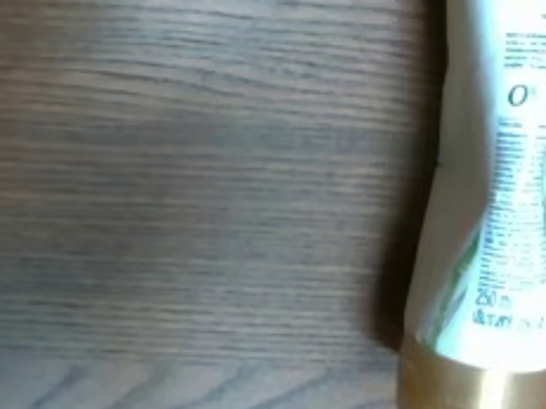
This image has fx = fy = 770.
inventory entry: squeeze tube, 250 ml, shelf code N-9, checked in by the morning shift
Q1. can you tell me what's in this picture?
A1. a white tube with printed text and a gold cap lies at the right edge on a brownish-grey wood-grain surface.

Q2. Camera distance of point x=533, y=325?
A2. Roughly 24.7 cm from the viewpoint.

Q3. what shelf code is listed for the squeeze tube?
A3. the shelf code is N-9.

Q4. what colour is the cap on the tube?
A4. the cap is a gold colour.

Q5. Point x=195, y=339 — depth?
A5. Roughly 28.3 cm.

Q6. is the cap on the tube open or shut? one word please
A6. shut

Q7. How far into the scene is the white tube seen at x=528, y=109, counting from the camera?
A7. 23.1 cm.

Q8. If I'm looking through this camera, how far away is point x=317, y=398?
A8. It's 30.0 cm away.

